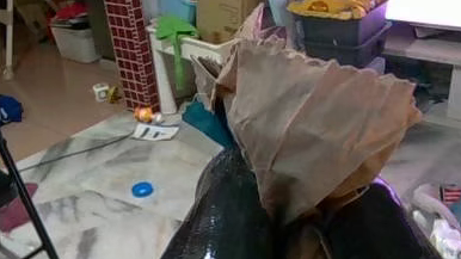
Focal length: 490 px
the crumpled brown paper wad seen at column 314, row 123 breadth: 0.023 meters
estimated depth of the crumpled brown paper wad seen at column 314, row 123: 0.068 meters
